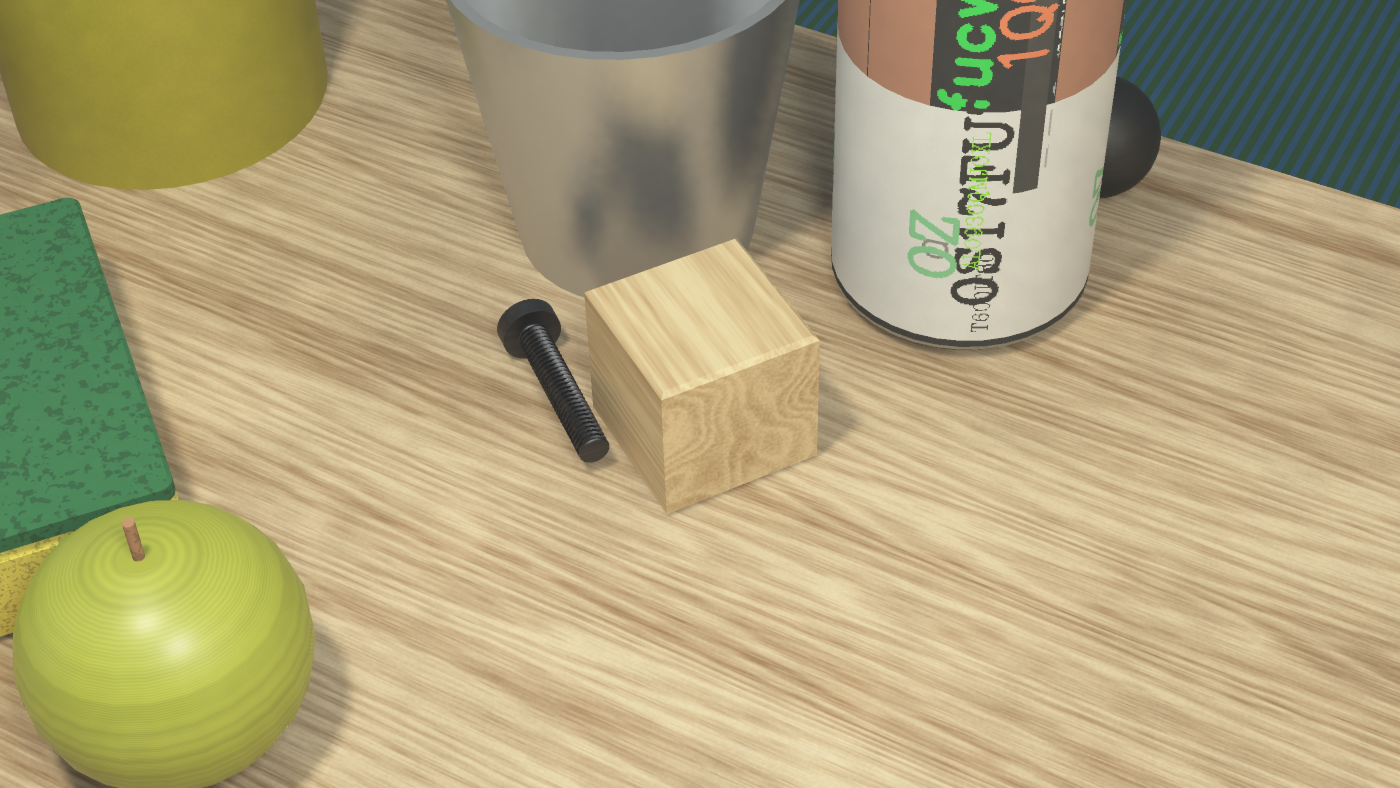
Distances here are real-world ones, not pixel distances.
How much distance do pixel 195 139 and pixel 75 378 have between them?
11.1 centimetres

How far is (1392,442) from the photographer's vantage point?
0.53 m

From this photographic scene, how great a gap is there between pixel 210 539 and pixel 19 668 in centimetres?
4.5

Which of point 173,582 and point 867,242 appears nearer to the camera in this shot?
point 173,582

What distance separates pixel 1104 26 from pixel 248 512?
0.742 feet

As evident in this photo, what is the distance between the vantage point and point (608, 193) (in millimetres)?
531

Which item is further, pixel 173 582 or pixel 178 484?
pixel 178 484

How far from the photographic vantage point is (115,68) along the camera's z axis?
573 mm

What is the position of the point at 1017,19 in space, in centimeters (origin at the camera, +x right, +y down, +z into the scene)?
(6.8, -8.1, 47.5)

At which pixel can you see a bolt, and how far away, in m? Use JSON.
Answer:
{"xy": [536, 343], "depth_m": 0.539}

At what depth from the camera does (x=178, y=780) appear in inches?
17.26

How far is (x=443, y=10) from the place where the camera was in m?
0.66

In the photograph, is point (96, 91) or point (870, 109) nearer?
point (870, 109)

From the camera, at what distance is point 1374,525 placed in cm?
50.7

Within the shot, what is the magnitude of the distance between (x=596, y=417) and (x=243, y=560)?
0.12m

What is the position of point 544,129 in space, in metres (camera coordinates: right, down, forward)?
(-0.037, -0.062, 0.519)

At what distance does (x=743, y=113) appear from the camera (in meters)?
0.53

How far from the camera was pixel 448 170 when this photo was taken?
0.60 metres
